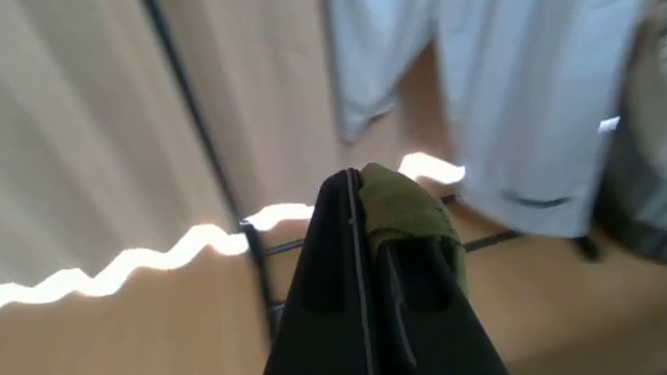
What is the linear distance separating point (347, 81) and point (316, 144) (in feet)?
0.527

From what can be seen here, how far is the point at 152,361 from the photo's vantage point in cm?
94.0

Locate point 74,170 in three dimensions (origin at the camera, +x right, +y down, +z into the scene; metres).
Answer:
(-0.565, -0.037, 0.906)

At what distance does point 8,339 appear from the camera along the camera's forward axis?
1031mm

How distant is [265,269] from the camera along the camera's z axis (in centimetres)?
105.4

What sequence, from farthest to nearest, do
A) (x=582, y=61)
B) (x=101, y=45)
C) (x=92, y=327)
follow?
(x=92, y=327), (x=101, y=45), (x=582, y=61)

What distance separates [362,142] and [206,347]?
611mm

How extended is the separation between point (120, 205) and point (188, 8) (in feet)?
1.577

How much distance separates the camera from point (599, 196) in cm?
96.6

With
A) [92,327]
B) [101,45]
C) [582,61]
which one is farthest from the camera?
[92,327]

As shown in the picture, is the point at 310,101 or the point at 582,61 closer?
the point at 582,61

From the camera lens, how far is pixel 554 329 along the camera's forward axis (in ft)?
2.832

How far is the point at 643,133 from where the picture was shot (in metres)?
0.772

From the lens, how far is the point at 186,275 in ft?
3.582

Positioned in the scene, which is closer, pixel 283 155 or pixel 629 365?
pixel 629 365

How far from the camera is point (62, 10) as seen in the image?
0.684 meters

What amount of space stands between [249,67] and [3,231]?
2.230 ft

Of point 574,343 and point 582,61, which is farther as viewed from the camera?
point 574,343

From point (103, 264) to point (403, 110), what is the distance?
87.1cm

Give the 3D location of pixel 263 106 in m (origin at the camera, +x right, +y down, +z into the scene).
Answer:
(-0.157, -0.182, 0.946)

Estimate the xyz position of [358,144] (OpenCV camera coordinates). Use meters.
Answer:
(0.062, -0.107, 1.066)

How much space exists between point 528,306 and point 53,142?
1.057 meters

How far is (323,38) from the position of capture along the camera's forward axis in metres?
0.795
